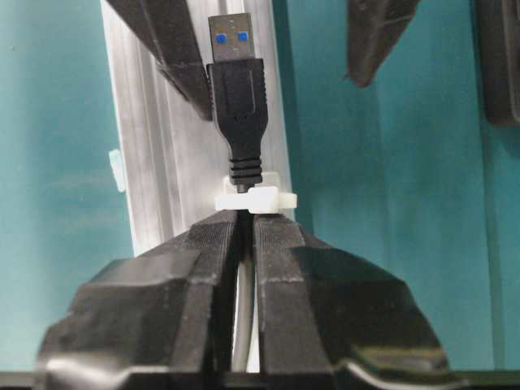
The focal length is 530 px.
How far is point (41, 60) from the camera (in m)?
0.209
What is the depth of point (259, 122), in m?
0.155
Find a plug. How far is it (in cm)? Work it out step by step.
Pixel: (237, 79)
Edge pixels: (213, 106), (265, 100)
Span in the image = √((265 - 213)² + (106 - 100)²) = 52 px
Actual span ≈ 1.5 cm
Depth = focal length × actual span / span in the image = 530 × 1.5 / 52 = 15.3 cm
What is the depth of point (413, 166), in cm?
22.7
